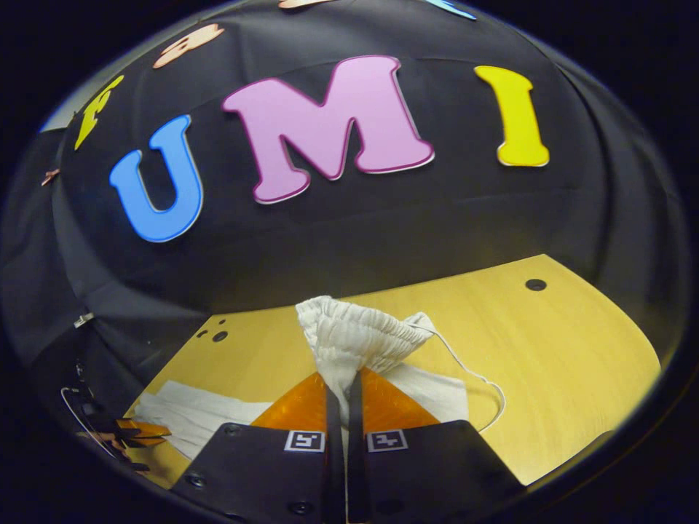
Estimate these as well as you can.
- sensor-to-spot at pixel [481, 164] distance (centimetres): 43
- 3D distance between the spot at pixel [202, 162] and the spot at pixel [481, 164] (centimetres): 62
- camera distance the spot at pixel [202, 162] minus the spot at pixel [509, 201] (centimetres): -8
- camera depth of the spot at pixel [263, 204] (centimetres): 47
